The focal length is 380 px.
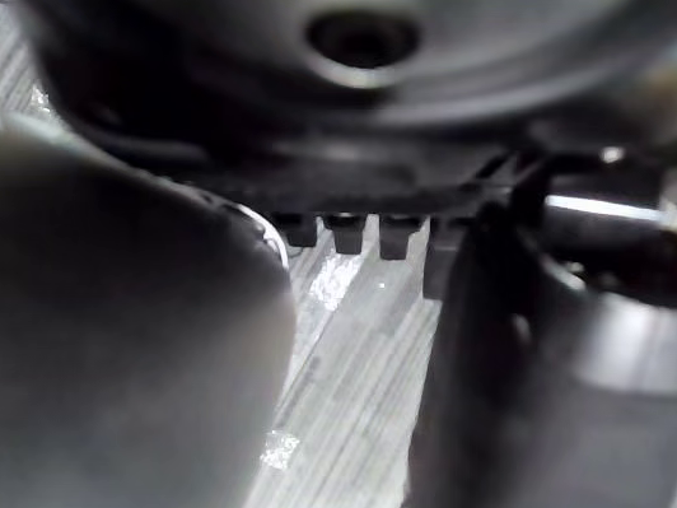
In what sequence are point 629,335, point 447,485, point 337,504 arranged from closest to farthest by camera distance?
1. point 629,335
2. point 447,485
3. point 337,504

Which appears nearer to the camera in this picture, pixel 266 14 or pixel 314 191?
pixel 266 14

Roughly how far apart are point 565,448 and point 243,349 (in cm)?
6.3

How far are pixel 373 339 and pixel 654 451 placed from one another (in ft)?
2.292

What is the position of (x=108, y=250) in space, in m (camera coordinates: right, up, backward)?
(-0.040, 0.000, -0.071)

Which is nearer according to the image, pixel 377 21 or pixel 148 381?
pixel 377 21

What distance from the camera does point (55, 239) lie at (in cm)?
6.6

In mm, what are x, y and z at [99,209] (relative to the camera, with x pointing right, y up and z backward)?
(-42, 8, -72)

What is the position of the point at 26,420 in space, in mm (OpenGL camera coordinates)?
(-43, -23, -55)

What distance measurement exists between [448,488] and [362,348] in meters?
0.681

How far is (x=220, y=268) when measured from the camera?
0.085 meters

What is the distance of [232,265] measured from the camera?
0.287 feet

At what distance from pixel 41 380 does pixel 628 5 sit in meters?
0.085

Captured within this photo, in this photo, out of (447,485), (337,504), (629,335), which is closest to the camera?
(629,335)

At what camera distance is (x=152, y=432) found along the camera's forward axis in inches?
2.71

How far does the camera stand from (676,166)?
1.88 inches

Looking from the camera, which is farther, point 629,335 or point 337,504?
point 337,504

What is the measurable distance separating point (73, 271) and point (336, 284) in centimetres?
64.0

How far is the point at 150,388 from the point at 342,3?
66mm

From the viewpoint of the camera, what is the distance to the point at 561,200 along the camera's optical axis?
4.7 cm

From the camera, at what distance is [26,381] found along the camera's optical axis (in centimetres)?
5.6

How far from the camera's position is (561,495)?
47 mm

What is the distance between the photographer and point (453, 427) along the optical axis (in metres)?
0.059
